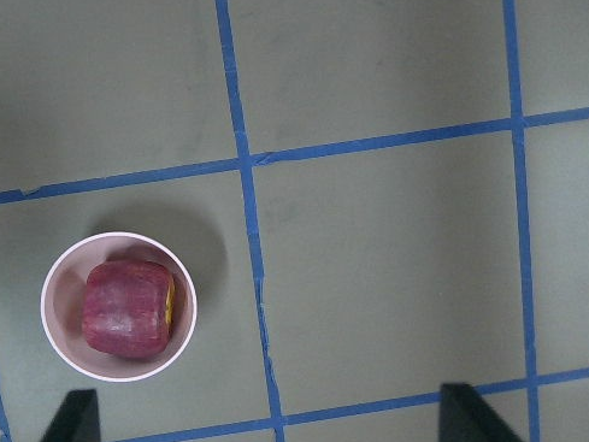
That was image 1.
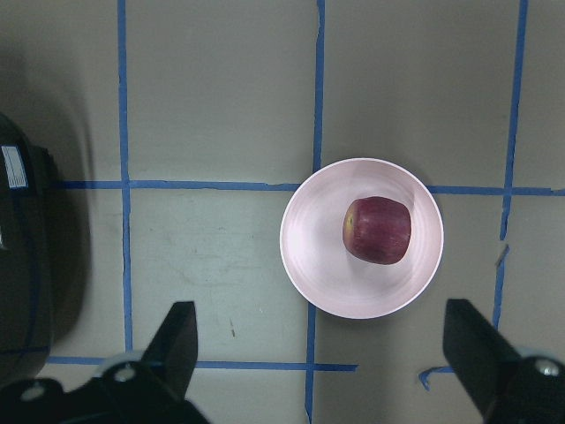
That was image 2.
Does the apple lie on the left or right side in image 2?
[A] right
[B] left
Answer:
[A]
